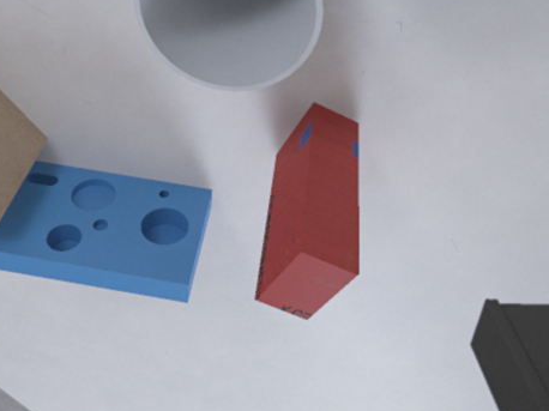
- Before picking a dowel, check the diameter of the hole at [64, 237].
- Around 0.027 meters
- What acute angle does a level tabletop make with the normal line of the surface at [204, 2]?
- Around 9°
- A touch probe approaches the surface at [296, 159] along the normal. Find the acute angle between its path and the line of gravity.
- Around 90°
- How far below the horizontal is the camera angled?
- Around 43°
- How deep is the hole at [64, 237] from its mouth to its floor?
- Around 0.020 meters
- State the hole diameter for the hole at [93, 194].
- Around 0.037 meters
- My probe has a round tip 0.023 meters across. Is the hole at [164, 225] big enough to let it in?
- Yes
